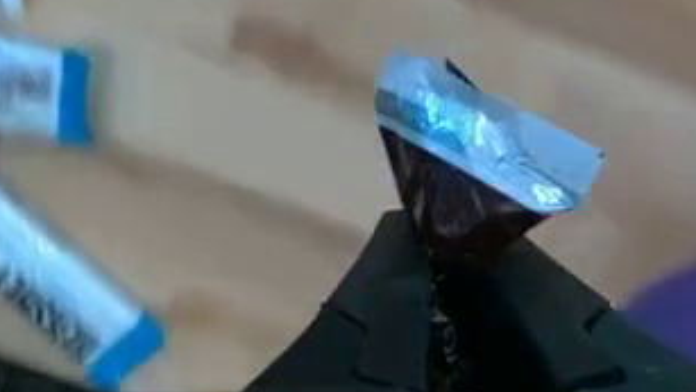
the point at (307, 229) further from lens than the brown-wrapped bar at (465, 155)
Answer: yes
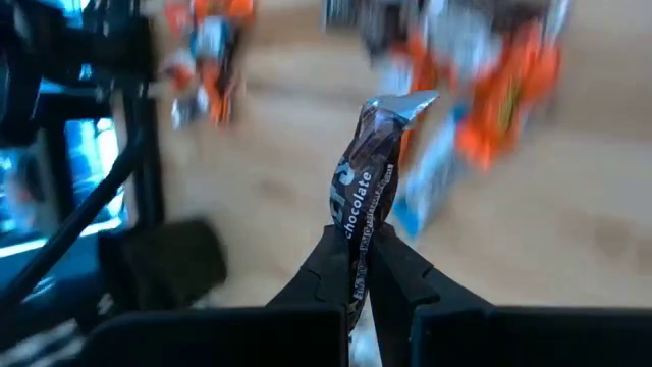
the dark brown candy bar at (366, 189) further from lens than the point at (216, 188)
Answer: no
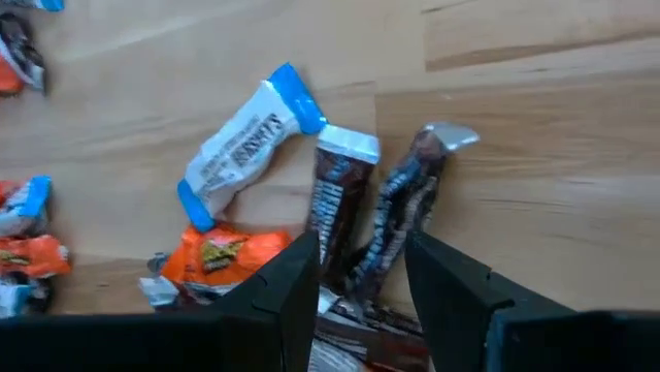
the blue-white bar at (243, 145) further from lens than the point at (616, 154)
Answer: yes
